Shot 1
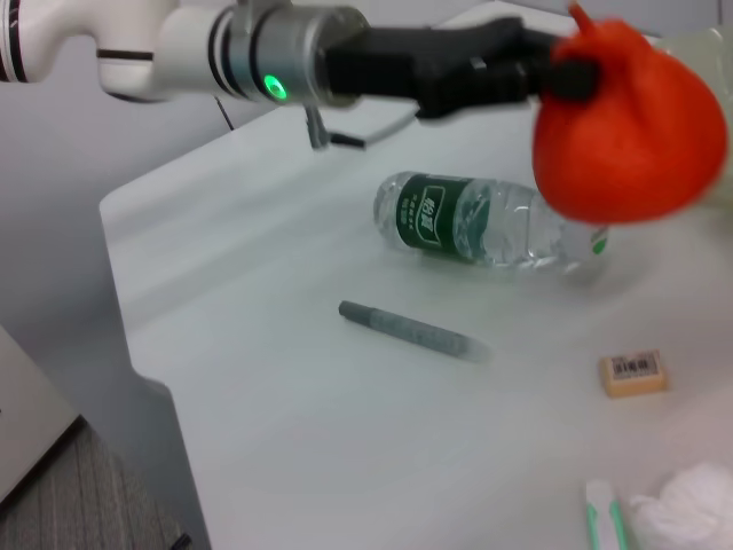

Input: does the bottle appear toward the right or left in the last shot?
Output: right
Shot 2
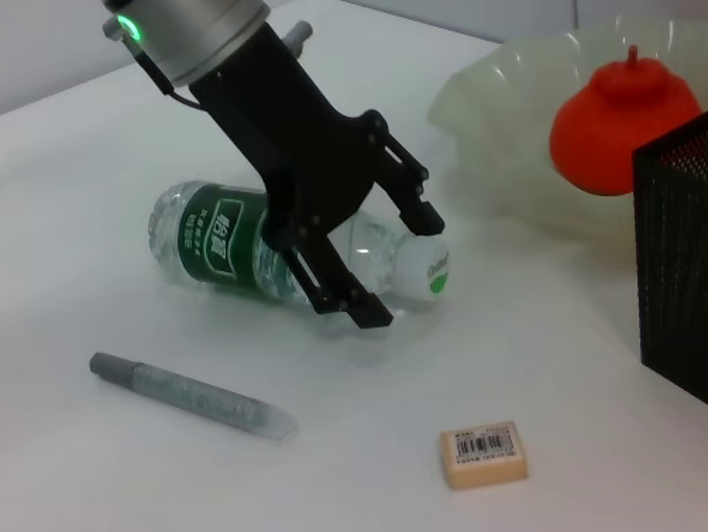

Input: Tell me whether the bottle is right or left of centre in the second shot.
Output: left
